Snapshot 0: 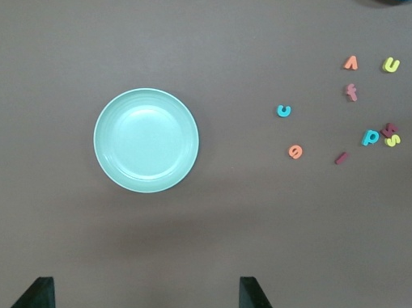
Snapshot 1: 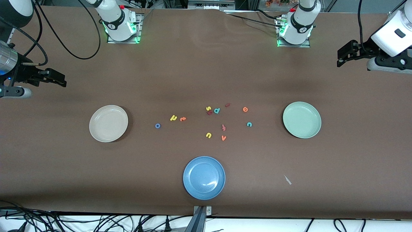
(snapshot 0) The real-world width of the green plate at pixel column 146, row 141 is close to twenty centimetres.
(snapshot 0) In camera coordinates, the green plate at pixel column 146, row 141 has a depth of sixty-one centimetres.
